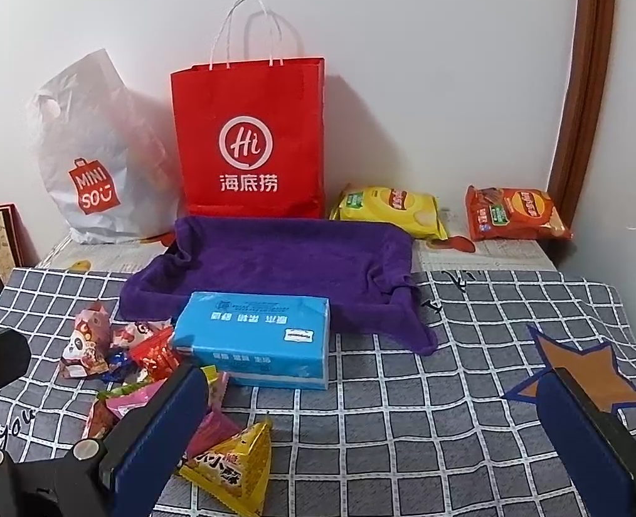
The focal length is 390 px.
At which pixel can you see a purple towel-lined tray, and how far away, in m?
[278,264], 0.554 m

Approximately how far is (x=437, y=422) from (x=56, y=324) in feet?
1.640

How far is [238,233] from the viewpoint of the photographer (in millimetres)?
608

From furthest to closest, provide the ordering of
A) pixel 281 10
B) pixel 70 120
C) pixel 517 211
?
pixel 517 211 → pixel 281 10 → pixel 70 120

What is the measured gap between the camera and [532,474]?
0.263 meters

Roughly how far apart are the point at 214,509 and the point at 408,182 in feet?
2.022

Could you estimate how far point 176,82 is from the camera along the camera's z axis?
1.681ft

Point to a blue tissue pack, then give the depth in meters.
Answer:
(256,333), 0.363 meters

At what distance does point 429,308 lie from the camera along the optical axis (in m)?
0.466

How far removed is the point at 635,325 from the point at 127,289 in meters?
0.741

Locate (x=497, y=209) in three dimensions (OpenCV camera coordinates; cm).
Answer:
(31.2, -8.6, 62.4)

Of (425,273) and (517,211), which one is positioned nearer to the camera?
(425,273)

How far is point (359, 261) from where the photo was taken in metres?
0.556

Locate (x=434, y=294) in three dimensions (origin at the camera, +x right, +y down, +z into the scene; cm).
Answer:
(15.1, 4.7, 48.4)

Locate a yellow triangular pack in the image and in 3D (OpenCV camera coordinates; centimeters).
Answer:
[234,465], at (-6.8, 15.4, 25.8)

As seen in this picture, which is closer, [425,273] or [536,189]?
[425,273]

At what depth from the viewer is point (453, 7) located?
1.706 feet

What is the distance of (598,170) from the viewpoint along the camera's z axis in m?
0.556

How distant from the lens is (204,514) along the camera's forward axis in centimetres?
25.7

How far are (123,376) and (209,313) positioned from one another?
12.2 centimetres
